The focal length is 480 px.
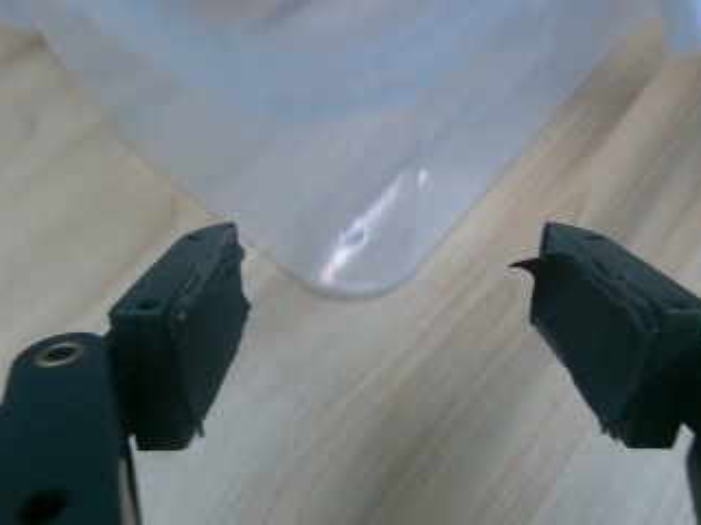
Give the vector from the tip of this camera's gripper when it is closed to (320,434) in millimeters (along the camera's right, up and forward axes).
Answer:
(-15, -58, 40)

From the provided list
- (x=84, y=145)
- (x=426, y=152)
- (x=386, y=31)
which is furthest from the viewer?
(x=386, y=31)

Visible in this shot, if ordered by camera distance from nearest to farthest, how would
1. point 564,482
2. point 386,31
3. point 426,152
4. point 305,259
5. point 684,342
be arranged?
point 684,342
point 564,482
point 305,259
point 426,152
point 386,31

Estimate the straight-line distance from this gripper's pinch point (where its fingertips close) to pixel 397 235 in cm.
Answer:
7.5

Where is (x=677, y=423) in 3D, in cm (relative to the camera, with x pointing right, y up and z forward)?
(5.2, -2.5, 7.4)

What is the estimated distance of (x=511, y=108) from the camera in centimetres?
21.1

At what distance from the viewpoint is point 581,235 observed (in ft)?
0.308

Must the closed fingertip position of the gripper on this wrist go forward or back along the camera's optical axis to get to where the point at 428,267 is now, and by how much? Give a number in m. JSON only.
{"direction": "forward", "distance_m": 0.066}

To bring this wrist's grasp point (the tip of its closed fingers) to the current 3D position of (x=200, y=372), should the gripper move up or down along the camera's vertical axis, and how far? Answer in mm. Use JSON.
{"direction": "down", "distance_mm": 23}

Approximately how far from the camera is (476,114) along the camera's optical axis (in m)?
0.211

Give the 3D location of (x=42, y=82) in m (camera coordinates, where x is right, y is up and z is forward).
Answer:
(-0.164, 0.096, 0.253)

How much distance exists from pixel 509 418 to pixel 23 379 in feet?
0.416

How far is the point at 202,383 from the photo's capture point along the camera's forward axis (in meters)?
0.080

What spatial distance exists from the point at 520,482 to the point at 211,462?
92 mm

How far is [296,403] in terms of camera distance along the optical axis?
0.153m

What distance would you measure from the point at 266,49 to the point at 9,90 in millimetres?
138

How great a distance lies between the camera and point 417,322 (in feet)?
0.536

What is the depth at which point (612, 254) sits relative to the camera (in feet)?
0.282

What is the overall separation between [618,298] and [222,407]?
123 mm

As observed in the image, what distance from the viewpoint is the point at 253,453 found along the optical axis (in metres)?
0.146

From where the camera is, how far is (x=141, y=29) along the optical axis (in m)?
0.269

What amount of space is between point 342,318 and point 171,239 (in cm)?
7.9

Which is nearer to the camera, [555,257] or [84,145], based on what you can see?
[555,257]

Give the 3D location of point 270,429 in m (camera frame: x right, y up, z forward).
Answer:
(-0.025, -0.053, 0.149)

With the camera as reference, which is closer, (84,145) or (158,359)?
(158,359)

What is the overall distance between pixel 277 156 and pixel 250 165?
12mm

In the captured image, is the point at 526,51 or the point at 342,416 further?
the point at 526,51
